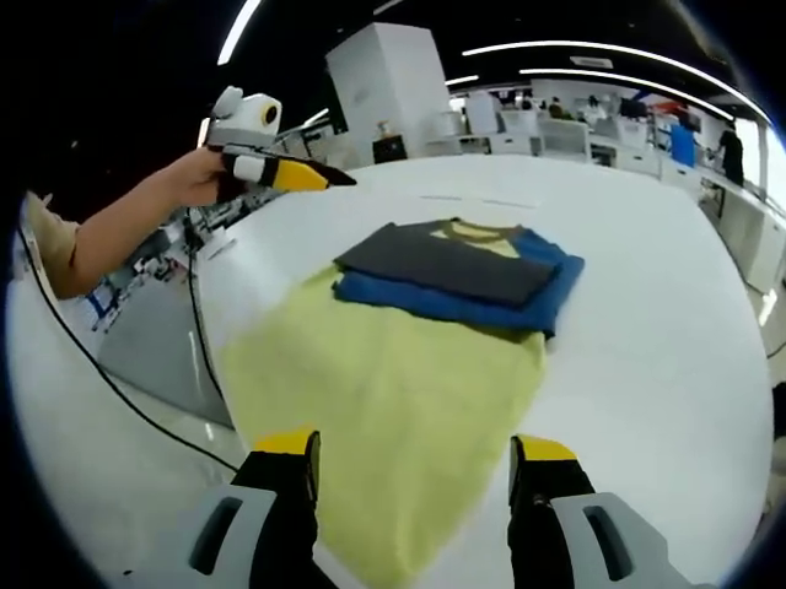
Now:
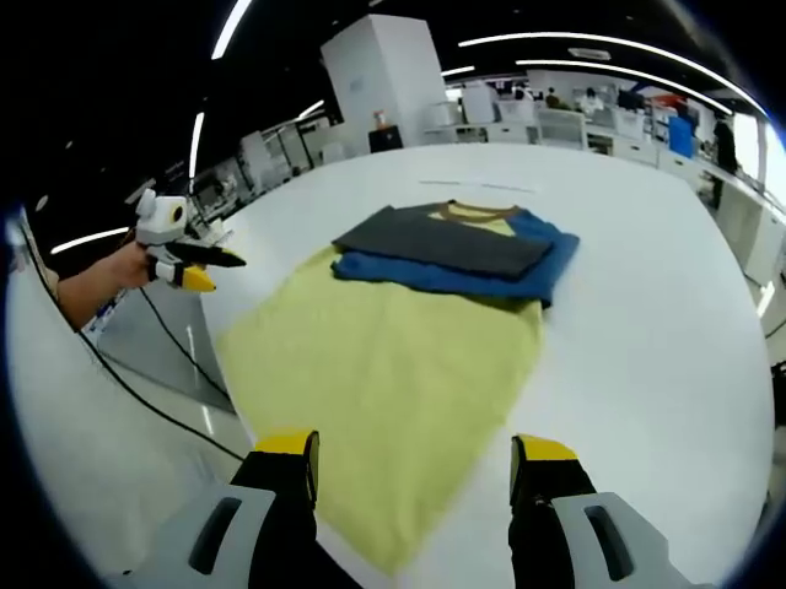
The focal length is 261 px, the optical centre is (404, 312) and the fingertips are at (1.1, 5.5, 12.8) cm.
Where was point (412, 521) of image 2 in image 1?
[410, 544]
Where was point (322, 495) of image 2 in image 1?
[322, 503]
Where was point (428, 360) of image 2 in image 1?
[428, 389]
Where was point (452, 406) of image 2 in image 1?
[451, 437]
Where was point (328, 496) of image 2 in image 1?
[326, 518]
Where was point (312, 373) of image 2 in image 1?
[312, 397]
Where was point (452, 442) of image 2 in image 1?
[451, 471]
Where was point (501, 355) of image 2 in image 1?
[502, 386]
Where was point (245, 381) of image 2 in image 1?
[244, 397]
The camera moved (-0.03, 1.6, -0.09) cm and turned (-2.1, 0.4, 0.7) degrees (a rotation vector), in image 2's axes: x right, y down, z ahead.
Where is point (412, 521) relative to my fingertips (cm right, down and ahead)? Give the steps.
In image 1: (410, 544)
Lens distortion: too large to triangulate
Depth by eye ≈ 11.4 cm
Right of the camera ≈ 0.4 cm
Down from the camera ≈ 11.9 cm
From the fingertips = (right, down, depth) - fingertips = (0.4, 11.9, 11.4) - (1.1, 5.5, 12.8) = (-0.7, 6.4, -1.4) cm
Would the fingertips close on that exact spot? no
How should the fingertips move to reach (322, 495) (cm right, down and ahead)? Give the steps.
In image 1: (322, 503)
Lens distortion: too large to triangulate
Depth by eye ≈ 13.5 cm
Right of the camera ≈ -5.4 cm
Down from the camera ≈ 12.0 cm
From the fingertips = (right, down, depth) - fingertips = (-5.4, 12.0, 13.5) - (1.1, 5.5, 12.8) = (-6.5, 6.5, 0.7) cm
Would the fingertips close on that exact spot? no
